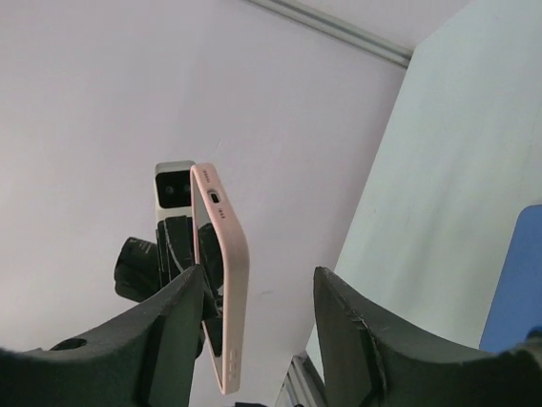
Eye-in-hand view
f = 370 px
<question>how far are the fingertips from the blue phone (centimetres)? Roughly is fine. Just the number.</question>
<answer>28</answer>
<question>Tell me whether the pink phone case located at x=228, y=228 sits left of the fingers.</question>
<answer>yes</answer>
